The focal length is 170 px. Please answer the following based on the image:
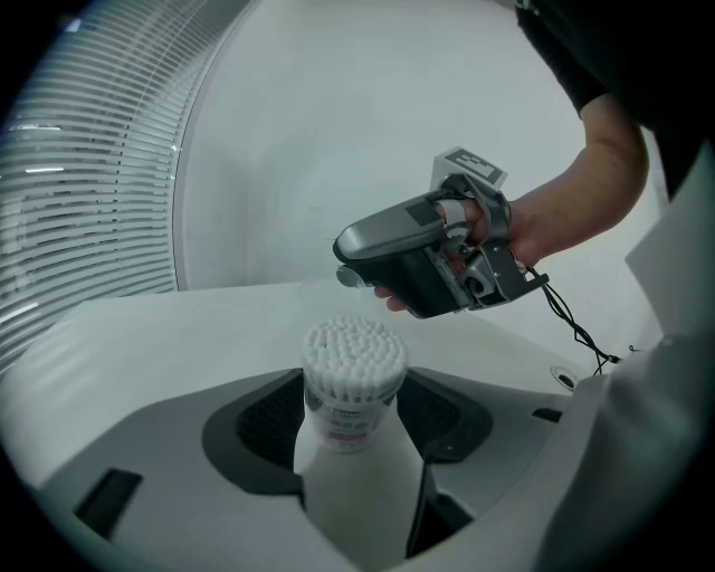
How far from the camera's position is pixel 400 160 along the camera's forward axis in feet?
1.484

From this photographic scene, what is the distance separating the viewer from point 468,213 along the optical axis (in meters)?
0.130

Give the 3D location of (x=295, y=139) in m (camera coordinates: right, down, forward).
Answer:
(-0.224, -0.534, 0.479)

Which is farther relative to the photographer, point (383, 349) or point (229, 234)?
point (229, 234)

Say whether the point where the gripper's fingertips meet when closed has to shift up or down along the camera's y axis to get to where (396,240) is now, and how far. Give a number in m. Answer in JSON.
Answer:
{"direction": "up", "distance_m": 0.086}

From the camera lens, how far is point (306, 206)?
54.9 centimetres

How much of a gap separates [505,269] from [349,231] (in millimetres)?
139

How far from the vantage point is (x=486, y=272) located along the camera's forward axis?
4.97 inches

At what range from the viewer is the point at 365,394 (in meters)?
0.068

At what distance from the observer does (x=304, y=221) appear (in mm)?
566

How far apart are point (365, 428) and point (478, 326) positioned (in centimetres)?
33.2

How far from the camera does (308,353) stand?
74 mm

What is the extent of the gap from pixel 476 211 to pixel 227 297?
1.303ft

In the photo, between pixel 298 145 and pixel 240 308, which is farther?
pixel 298 145

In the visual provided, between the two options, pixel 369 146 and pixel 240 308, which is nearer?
pixel 240 308

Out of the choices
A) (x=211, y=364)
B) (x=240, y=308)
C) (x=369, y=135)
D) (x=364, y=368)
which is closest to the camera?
(x=364, y=368)

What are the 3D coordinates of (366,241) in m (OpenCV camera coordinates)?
(0.007, -0.032, 0.121)

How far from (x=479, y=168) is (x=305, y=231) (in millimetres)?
549

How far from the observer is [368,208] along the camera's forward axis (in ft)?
1.683

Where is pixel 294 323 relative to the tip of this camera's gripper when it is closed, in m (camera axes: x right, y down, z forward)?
(-0.106, 0.006, 0.141)

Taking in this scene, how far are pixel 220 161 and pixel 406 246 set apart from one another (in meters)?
0.686

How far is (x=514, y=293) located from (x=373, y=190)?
0.497m

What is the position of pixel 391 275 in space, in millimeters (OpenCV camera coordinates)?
(32, -9, 154)

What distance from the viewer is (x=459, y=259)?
0.505ft

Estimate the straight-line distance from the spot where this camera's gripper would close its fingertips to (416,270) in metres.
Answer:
0.093

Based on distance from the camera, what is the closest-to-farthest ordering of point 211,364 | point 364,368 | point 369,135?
1. point 364,368
2. point 211,364
3. point 369,135

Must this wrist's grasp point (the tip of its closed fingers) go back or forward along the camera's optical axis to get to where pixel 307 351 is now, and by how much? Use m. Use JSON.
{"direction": "back", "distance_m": 0.034}
